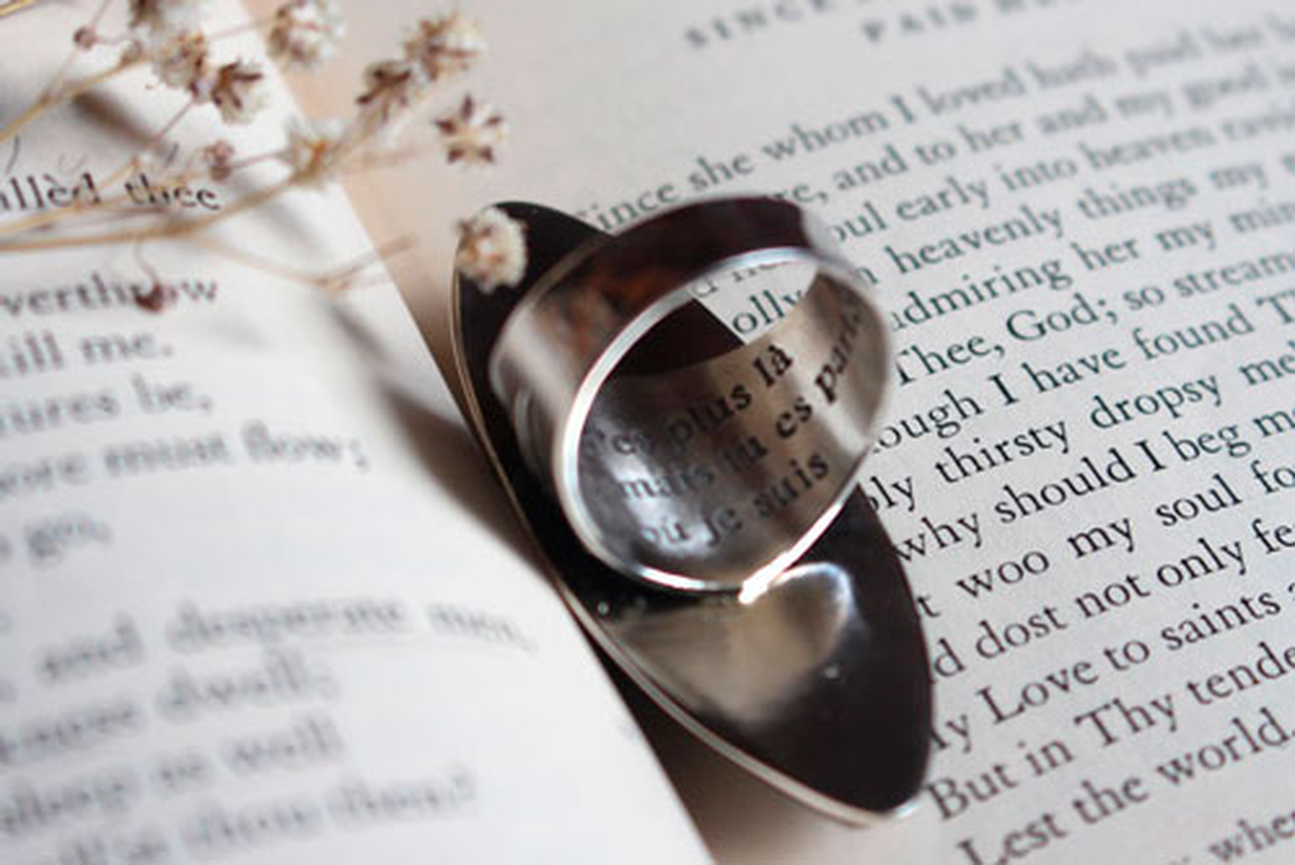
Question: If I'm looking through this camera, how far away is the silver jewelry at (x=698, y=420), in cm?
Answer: 11.7 cm

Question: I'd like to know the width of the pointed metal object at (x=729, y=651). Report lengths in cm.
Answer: 1.5 cm

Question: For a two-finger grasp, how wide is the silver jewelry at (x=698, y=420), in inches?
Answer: 0.8 in

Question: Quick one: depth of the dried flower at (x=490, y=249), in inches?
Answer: 4.4 in

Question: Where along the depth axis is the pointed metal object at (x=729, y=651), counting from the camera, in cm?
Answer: 11.1 cm

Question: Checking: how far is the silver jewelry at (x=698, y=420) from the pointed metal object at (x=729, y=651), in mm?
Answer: 14 mm

